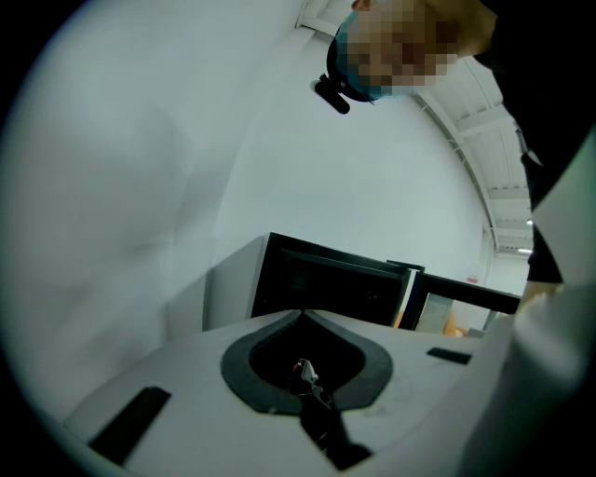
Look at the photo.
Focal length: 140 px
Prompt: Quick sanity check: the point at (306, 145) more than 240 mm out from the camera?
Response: Yep.

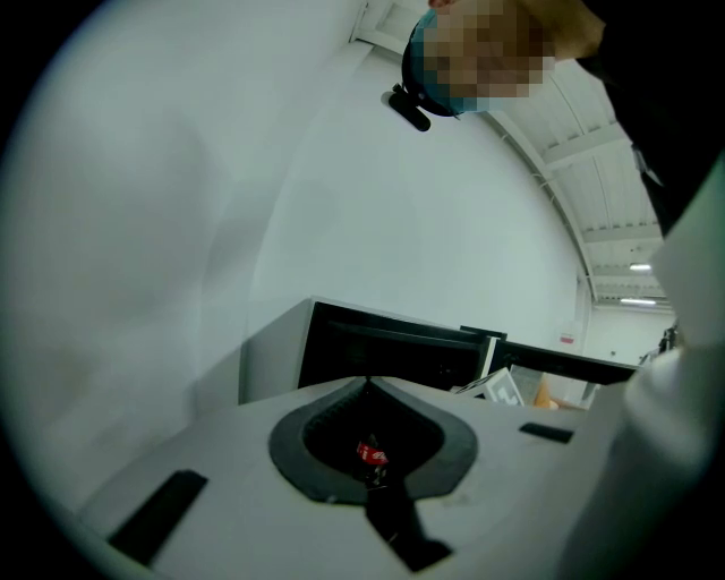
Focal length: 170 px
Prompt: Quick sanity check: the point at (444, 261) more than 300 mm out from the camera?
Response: Yep.

